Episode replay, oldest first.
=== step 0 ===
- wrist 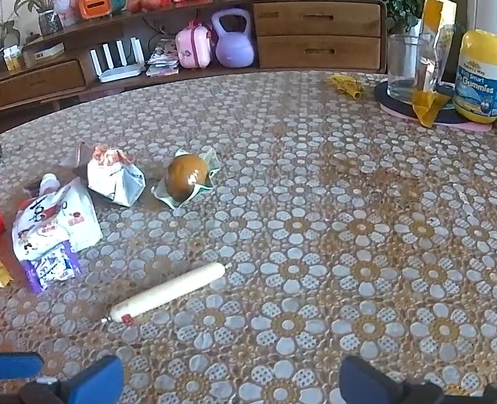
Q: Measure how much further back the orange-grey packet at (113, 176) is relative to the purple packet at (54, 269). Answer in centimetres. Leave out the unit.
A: 4.2
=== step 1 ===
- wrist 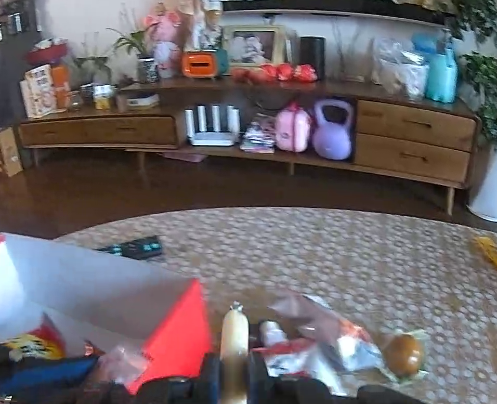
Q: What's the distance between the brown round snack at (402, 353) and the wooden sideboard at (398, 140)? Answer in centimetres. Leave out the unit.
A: 135.0
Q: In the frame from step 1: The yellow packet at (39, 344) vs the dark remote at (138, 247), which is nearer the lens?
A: yellow packet
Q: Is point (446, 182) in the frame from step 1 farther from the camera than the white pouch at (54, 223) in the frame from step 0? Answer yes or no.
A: yes
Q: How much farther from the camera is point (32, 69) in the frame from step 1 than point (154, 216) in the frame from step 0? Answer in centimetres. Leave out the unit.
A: 168.8
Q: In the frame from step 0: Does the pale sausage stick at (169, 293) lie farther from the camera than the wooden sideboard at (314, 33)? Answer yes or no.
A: no
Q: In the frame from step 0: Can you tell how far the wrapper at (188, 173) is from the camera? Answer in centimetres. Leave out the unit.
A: 31.6
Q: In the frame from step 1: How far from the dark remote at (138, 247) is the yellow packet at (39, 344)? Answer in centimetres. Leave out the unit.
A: 21.9
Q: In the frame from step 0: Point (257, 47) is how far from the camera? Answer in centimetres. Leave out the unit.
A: 153.4
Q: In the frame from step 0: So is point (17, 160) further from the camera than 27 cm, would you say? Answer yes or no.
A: yes
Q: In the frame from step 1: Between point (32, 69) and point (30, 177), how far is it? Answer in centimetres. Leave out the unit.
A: 67.9
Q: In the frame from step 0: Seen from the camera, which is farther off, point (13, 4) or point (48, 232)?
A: point (13, 4)
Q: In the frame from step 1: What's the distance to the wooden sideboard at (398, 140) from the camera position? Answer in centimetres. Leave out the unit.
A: 152.6
